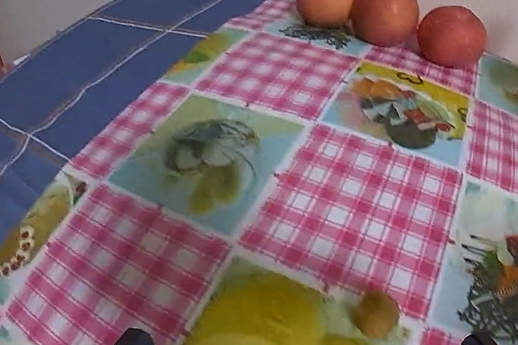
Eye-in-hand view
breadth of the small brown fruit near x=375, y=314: 22 mm.
